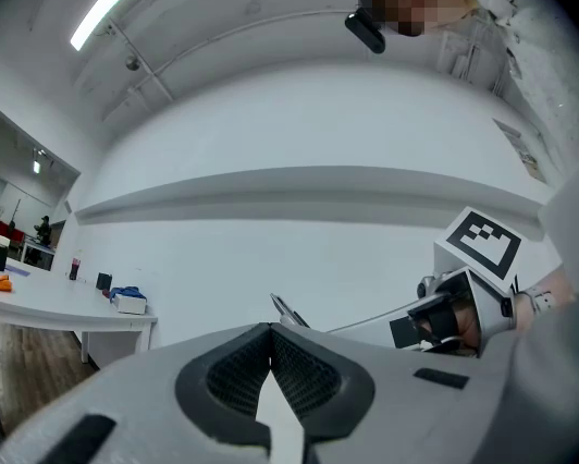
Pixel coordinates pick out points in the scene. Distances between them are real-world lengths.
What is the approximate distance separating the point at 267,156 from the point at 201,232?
0.51 meters

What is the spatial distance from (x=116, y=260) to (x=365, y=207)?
167.9 cm

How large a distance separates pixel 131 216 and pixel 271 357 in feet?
5.28

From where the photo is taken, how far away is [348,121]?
72.0 cm

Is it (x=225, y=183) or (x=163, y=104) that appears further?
(x=163, y=104)

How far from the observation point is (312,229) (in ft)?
2.32

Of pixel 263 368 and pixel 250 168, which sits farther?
pixel 250 168

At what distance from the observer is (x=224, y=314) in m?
0.60

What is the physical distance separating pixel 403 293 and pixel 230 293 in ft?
2.27

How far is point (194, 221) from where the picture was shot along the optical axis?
837mm

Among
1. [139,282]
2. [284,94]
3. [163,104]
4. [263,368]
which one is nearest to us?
[263,368]

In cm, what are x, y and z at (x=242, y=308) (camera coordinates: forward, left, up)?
(60.3, 18.7, -31.2)

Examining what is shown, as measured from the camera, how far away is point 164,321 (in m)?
0.61

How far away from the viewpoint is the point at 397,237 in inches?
25.11

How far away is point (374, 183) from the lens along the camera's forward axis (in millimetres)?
675

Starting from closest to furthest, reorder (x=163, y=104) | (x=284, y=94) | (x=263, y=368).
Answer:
(x=263, y=368) < (x=284, y=94) < (x=163, y=104)

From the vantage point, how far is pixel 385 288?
0.56m

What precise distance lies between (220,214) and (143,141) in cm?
159.7

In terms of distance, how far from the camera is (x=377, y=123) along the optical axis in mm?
686

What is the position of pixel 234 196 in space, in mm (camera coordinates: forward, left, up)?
(855, 296, 197)

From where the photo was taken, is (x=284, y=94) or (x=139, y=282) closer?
(x=139, y=282)

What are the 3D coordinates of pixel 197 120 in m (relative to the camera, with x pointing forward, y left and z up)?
(1.071, 0.714, 0.924)

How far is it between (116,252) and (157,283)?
0.66 metres
